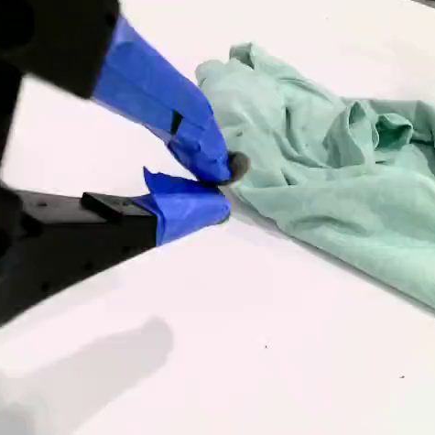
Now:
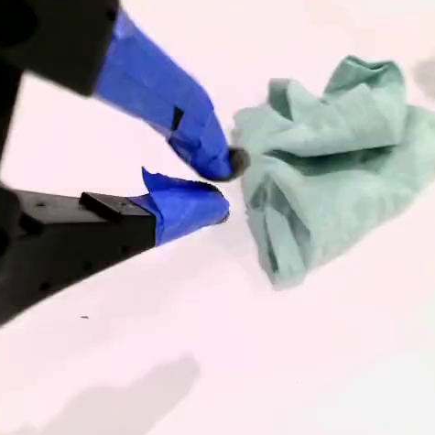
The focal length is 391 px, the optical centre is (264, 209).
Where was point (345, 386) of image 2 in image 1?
[310, 382]
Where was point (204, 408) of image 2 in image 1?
[109, 416]
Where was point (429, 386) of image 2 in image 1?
[412, 380]
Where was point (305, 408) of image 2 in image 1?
[257, 411]
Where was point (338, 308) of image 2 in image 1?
[300, 291]
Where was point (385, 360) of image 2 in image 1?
[357, 350]
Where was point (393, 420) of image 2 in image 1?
[372, 423]
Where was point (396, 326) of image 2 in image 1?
[368, 312]
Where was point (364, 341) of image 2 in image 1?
[332, 328]
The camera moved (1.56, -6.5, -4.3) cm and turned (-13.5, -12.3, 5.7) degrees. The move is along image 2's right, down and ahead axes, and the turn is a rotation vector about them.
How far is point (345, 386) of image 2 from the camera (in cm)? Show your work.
Same point in image 1: (310, 382)
Lens distortion: too large to triangulate
Depth ≈ 19.8 cm
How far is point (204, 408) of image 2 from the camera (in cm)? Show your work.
Same point in image 1: (109, 416)
Lens distortion: too large to triangulate
Depth ≈ 20.1 cm
